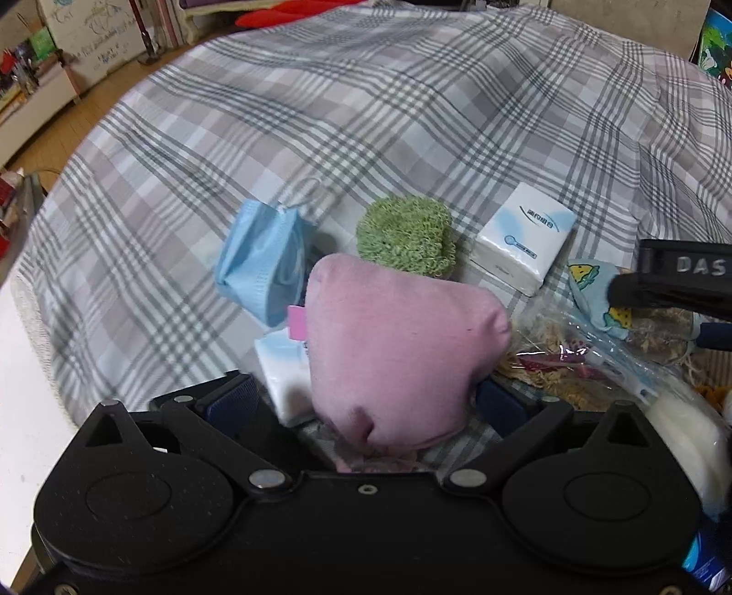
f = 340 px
Q: Quick one: depth of the spot at pixel <156, 354>? Report lengths in centimeters. No need to be exact. Just the number.
A: 21
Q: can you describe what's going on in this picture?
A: a black gripper is over a plaid-covered surface, with a soft pink item between its fingers. around it are a blue face mask, a fuzzy green item, a small white box and some clear plastic packaging. a bit of wooden floor shows in the top left.
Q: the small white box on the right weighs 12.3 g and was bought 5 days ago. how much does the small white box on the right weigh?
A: it weighs 12.3 g.
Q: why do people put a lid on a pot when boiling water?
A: the lid keeps heat in, so the water boils faster.
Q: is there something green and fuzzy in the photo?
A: yes, there's a fuzzy green item just behind the pink one.
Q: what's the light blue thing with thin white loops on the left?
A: a folded face mask
